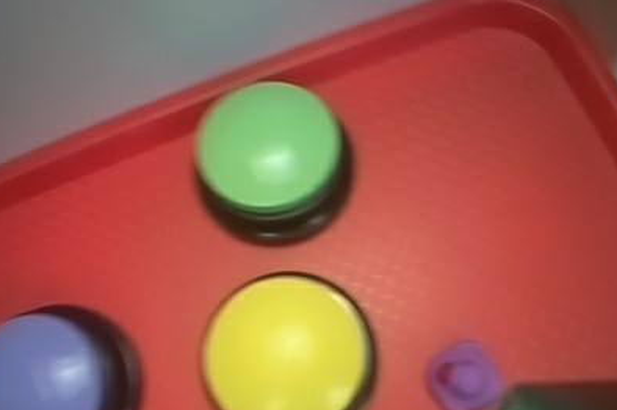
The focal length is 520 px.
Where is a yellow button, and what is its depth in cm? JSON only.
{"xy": [288, 349], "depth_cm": 23.5}
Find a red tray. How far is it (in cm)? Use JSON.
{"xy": [519, 219], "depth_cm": 28.1}
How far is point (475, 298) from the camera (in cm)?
27.1
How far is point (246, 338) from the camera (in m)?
0.237
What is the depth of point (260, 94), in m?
0.265
